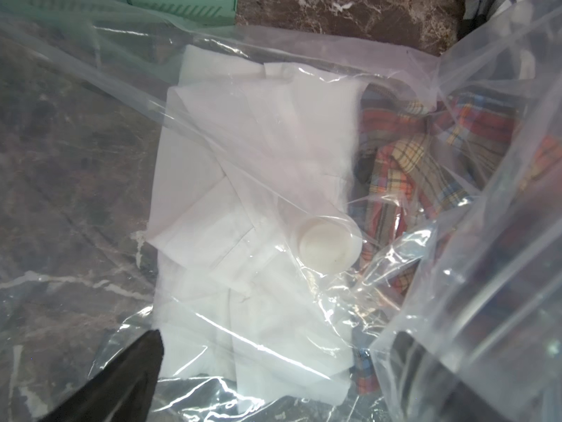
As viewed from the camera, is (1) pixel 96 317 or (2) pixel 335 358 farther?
(2) pixel 335 358

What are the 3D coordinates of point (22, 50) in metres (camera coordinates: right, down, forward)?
(-0.193, -0.112, 0.172)

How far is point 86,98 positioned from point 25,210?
0.301 feet

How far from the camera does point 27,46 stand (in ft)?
0.568

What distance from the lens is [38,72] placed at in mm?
175

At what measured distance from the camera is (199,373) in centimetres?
20.7

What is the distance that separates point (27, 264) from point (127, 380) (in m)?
0.177

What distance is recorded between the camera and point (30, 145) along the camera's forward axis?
17.4cm

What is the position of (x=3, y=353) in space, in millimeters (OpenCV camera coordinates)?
(-203, 97, 170)

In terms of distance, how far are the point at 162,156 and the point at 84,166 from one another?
0.189ft

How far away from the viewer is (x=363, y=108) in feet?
0.813

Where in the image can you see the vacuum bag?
(494, 255)

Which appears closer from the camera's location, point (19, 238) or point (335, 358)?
point (19, 238)

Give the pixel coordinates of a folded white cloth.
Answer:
(256, 164)

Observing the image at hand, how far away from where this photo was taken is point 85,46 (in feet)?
0.604

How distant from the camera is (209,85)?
210 millimetres

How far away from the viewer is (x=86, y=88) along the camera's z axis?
184 millimetres

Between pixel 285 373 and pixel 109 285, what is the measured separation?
168 mm
